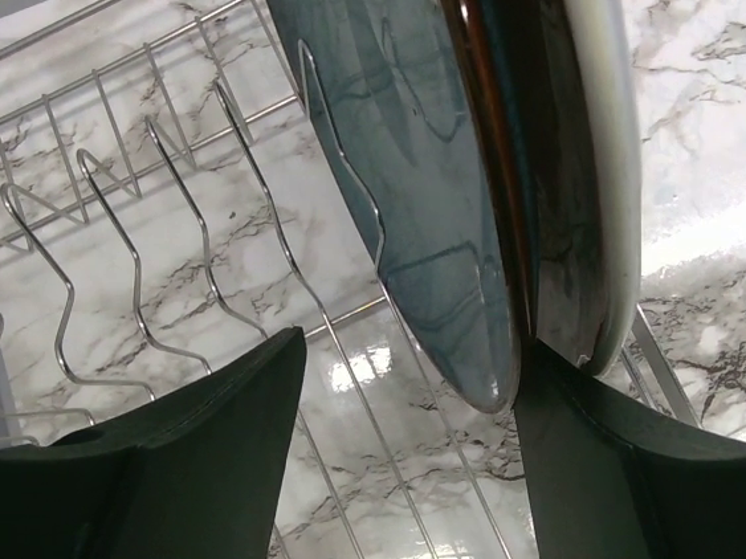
* **the dish rack near 107,187 side-to-side offset from the fingertips:** left 166 mm
* **sensor-to-dish rack near 107,187 distance:** 278 mm
